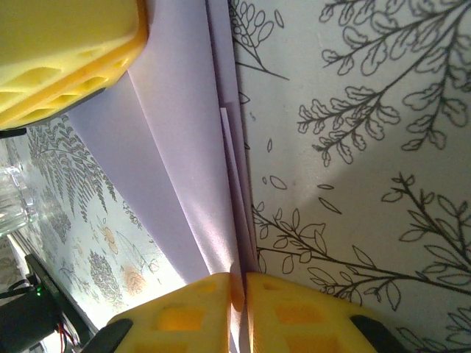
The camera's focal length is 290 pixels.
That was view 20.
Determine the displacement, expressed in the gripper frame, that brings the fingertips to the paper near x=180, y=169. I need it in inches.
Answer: Left by 0.8 in, up by 1.3 in, forward by 0.6 in.
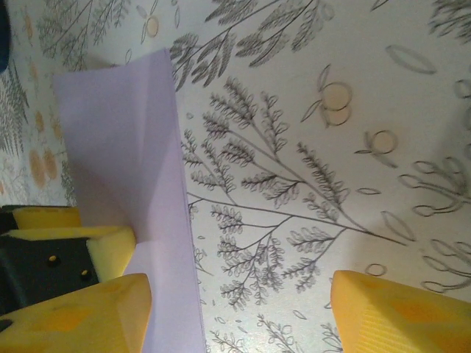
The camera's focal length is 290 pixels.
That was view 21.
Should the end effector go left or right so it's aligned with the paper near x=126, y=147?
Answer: Left.
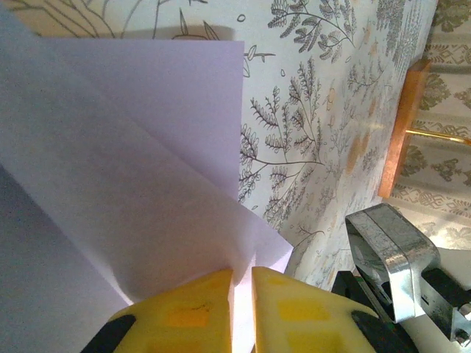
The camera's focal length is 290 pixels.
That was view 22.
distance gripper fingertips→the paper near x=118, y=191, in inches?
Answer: ~2.1 in.
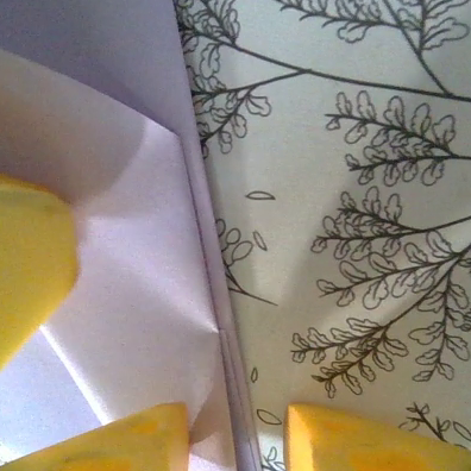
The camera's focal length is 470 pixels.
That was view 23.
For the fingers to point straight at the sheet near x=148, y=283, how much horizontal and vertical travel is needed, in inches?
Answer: Left by 0.7 in, up by 1.0 in.
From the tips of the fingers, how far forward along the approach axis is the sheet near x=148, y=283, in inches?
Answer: ~0.5 in.
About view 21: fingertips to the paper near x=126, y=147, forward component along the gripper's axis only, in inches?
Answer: ~3.8 in.
